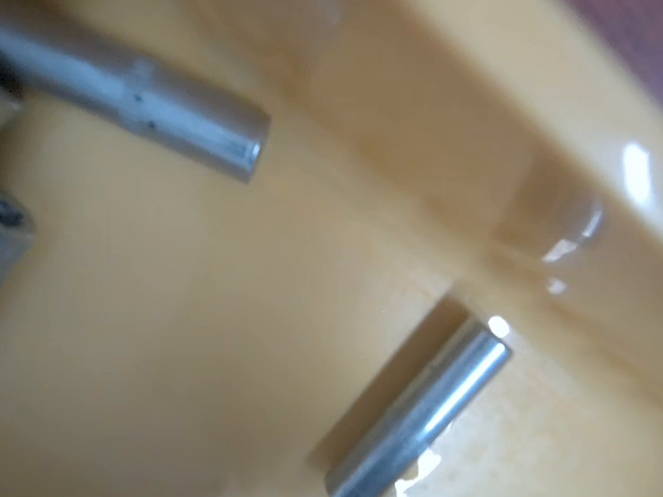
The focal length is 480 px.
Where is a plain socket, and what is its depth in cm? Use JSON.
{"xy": [418, 422], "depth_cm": 10.3}
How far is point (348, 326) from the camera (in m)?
0.103
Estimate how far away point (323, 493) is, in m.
0.116
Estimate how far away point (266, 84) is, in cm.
8.7
